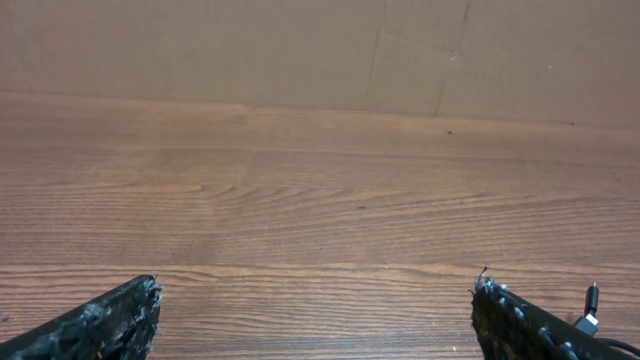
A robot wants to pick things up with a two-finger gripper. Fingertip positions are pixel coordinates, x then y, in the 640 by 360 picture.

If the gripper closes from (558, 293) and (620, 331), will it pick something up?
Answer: Yes

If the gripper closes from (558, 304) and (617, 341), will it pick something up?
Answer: Yes

